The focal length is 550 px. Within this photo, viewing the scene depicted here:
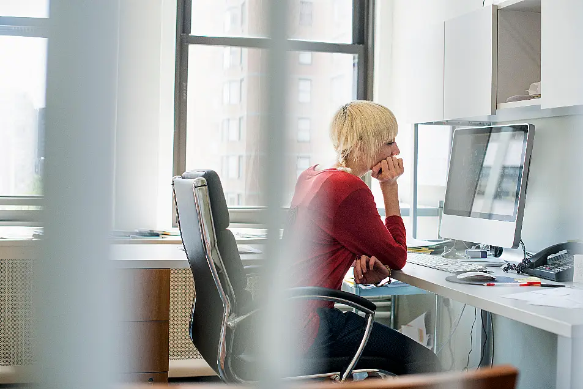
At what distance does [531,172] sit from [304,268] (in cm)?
204

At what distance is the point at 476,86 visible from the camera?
2002mm

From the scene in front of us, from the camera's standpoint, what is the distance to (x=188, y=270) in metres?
2.45

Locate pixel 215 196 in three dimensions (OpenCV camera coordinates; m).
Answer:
(-0.19, 0.00, 1.36)

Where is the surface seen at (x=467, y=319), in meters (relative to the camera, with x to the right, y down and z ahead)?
(0.78, 0.55, 2.45)

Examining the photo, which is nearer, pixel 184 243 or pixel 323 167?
pixel 323 167

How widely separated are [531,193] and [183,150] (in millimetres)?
1413

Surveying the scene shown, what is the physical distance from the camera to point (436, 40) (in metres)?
1.81

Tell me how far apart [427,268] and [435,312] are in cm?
82

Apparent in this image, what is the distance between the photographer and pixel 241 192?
26cm

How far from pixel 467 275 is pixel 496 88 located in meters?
0.76

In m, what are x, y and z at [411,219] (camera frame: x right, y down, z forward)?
(0.53, 0.11, 2.45)

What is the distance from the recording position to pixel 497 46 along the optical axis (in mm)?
1915

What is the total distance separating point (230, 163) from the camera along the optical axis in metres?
0.25

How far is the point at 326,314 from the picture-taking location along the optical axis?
5.10 ft

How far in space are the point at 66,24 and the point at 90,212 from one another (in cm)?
7

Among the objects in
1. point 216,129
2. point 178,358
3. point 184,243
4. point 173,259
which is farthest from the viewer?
point 178,358

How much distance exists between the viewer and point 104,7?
0.22m

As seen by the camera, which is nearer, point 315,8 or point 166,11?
point 315,8

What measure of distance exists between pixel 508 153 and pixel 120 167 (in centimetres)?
180

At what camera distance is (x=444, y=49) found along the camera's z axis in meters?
2.22

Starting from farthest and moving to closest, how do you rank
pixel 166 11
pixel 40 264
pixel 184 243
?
pixel 184 243 → pixel 166 11 → pixel 40 264
